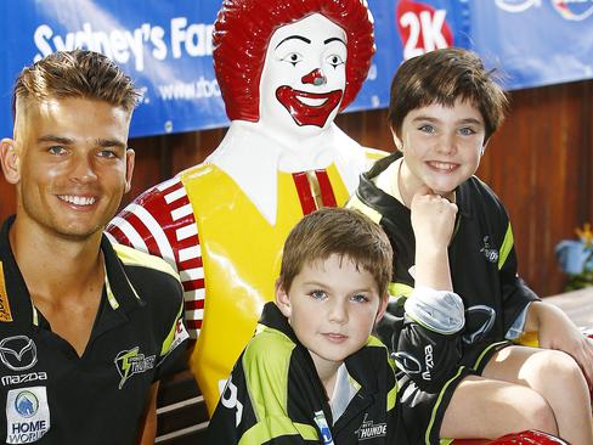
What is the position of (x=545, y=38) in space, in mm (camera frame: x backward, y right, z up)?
(-5899, 1109, 822)

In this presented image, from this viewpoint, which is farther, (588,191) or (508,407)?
(588,191)

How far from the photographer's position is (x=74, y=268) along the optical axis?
2.39 m

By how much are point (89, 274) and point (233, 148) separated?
0.56 metres

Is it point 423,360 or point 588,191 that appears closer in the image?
point 423,360

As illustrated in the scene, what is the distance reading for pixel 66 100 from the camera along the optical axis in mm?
2315

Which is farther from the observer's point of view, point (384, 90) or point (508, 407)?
point (384, 90)

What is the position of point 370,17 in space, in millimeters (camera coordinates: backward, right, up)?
(-2903, 162, 452)

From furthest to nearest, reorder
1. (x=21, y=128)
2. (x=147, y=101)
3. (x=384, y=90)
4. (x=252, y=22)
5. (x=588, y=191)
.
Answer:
(x=588, y=191)
(x=384, y=90)
(x=147, y=101)
(x=252, y=22)
(x=21, y=128)

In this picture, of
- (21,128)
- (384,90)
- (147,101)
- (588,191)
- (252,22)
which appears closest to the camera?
(21,128)

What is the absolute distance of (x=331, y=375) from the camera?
8.25 feet

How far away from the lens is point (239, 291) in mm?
2744

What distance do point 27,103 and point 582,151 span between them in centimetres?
489

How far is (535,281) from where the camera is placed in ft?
21.8

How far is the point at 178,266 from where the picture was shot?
2744 mm

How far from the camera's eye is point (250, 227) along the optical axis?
2.77 meters

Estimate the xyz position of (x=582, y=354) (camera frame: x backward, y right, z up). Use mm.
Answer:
(-2887, 624, -288)

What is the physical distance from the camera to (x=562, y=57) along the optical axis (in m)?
6.02

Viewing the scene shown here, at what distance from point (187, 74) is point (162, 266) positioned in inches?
75.3

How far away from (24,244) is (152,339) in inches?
12.3

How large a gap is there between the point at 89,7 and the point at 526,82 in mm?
2392

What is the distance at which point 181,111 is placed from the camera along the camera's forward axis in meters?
4.44

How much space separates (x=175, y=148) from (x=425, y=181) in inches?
88.0
